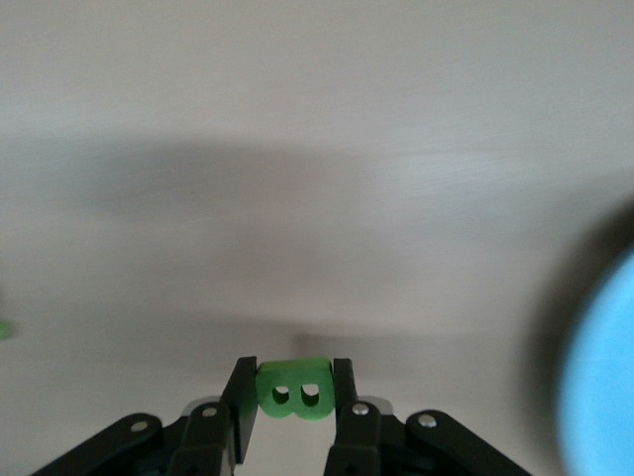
The photo places the spot at <105, 38> at a depth of 16.3 centimeters.
Going straight from the spot at <386, 160> to the spot at <384, 166> covers 0.3 centimeters.
The spot at <407, 46> and the spot at <88, 147> sit about 14.8 centimeters from each other.
The spot at <386, 160> lies at roughly 17.3 centimeters from the camera.
In this image, the depth of the spot at <407, 46> is roughly 16.6 centimeters.
The estimated depth of the spot at <88, 147> from the camera is 17.0 centimeters.
The photo places the spot at <56, 192> at a depth of 17.3 centimeters.
From the viewpoint of this photo, the spot at <256, 292> is 18.2 centimeters away.
